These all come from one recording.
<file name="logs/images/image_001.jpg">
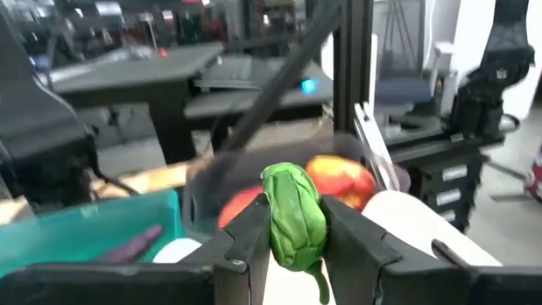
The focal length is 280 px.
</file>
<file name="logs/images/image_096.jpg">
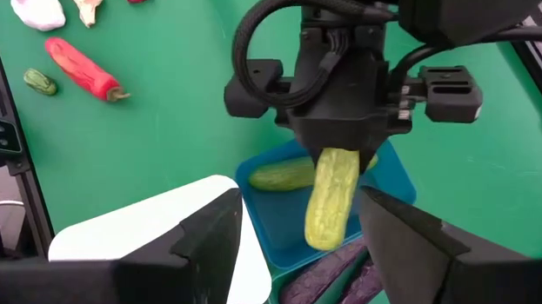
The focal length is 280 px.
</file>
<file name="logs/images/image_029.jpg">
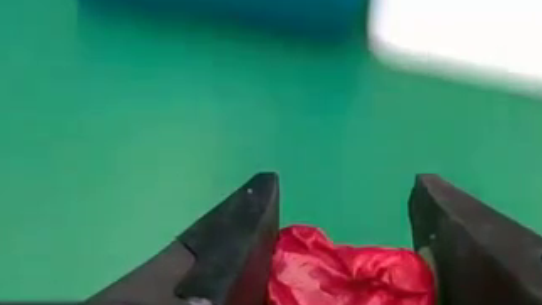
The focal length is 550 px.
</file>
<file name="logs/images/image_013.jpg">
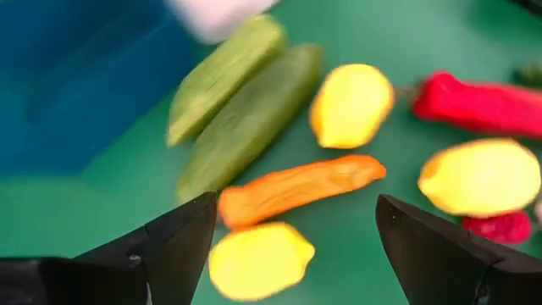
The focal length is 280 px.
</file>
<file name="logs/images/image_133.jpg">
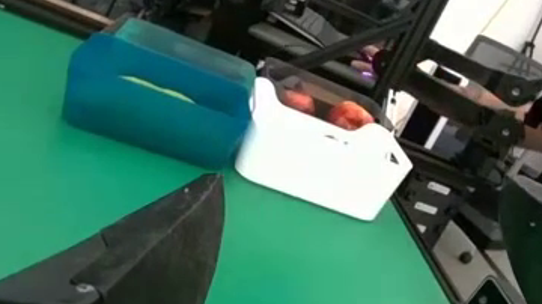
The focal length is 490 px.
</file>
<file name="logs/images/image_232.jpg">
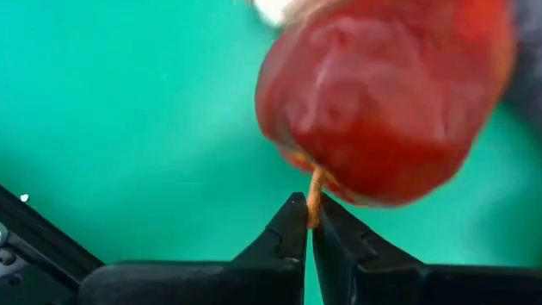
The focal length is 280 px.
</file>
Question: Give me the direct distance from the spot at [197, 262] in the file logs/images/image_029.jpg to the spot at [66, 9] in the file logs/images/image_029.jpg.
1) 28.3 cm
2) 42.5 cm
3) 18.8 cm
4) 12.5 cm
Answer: 1)

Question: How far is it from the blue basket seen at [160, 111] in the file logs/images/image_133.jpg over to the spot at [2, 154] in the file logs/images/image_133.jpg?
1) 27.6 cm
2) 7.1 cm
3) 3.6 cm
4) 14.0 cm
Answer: 4)

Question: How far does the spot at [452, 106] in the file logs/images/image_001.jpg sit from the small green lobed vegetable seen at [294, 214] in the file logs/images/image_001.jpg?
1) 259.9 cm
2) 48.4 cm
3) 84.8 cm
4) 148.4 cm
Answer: 2)

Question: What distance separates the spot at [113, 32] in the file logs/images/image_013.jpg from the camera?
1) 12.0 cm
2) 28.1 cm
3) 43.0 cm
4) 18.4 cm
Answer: 2)

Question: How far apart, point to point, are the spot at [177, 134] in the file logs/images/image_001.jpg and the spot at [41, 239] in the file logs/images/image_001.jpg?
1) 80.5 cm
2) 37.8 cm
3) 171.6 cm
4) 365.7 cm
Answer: 2)

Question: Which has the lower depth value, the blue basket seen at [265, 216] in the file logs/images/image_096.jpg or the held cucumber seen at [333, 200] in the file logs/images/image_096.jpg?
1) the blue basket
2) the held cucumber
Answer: 2)

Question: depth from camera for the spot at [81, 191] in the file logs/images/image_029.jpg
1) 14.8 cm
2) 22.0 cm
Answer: 2)

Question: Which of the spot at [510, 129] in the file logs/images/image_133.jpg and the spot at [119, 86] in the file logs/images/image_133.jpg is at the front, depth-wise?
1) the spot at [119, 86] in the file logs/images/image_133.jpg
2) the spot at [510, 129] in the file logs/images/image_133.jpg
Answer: 1)

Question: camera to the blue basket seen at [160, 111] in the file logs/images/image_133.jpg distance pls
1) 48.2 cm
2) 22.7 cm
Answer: 1)

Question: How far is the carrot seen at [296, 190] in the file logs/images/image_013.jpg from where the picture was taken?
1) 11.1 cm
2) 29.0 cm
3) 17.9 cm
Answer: 3)

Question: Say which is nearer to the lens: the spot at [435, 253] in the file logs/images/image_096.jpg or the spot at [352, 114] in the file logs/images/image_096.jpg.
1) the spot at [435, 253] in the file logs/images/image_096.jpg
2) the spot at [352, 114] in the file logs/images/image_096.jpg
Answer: 1)

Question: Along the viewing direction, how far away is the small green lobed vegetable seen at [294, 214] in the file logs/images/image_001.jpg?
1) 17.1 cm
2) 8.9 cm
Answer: 2)

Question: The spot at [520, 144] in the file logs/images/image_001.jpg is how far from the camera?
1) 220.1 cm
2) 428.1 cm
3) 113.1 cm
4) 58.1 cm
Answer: 1)

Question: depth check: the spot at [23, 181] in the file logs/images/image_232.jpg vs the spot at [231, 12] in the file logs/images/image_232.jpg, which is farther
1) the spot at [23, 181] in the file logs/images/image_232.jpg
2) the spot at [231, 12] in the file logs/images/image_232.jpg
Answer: 1)

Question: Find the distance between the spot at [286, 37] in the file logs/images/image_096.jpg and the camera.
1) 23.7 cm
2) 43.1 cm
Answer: 2)

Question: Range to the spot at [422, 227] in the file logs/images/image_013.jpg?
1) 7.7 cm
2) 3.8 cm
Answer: 1)

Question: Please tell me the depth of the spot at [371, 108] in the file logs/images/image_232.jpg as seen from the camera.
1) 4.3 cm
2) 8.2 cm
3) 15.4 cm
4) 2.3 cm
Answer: 2)

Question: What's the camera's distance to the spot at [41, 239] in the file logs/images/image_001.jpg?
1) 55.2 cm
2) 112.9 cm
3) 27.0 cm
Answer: 3)

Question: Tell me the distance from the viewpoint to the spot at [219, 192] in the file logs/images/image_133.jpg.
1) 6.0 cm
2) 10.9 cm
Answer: 2)

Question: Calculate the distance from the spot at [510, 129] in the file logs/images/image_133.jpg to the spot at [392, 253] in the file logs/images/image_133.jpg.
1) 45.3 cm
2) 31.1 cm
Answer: 1)

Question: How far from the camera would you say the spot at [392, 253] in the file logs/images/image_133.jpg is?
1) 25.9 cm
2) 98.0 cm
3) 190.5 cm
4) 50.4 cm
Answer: 4)

